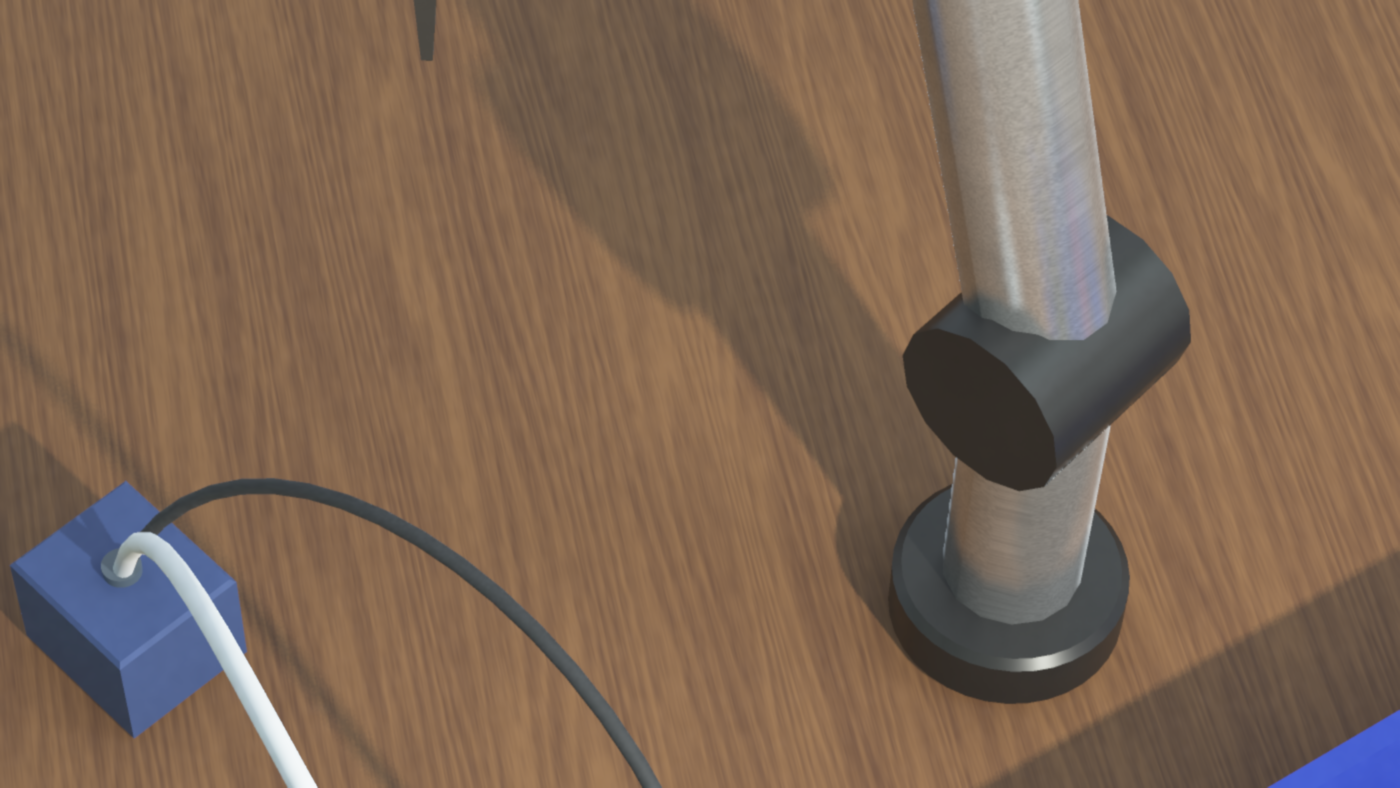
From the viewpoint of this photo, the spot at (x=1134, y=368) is 1.43 m away.
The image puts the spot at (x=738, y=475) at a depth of 1.65 m.
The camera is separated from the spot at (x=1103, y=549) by 1.59 m.
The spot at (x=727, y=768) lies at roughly 1.55 m from the camera.
